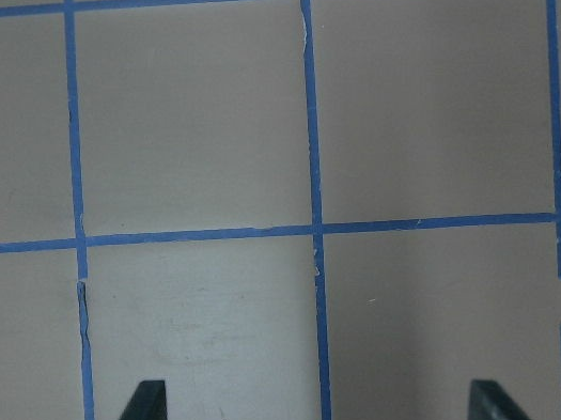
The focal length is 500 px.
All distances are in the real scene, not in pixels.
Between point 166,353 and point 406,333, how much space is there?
0.244m

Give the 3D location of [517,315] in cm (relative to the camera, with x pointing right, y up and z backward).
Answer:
(23.7, -10.6, -49.6)

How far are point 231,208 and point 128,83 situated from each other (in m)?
0.165

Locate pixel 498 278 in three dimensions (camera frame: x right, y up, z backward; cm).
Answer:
(21.8, -6.8, -49.7)

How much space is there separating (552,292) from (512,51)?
0.243m

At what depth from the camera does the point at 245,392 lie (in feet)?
1.641

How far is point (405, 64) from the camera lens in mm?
499

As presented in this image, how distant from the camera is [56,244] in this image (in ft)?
1.654

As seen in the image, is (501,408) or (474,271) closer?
(501,408)

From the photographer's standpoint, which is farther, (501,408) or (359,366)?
(359,366)

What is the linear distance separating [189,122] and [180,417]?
0.984 feet

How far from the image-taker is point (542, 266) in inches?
19.53

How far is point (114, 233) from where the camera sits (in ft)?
1.650

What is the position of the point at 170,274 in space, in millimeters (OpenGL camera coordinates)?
(-112, -65, -502)

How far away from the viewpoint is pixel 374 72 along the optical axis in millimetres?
500

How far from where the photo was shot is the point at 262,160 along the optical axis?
0.501 meters

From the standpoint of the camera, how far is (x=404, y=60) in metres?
0.500

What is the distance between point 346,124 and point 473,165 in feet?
0.437

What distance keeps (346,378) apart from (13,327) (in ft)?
1.130

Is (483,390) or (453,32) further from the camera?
(453,32)

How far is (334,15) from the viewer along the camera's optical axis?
0.501m
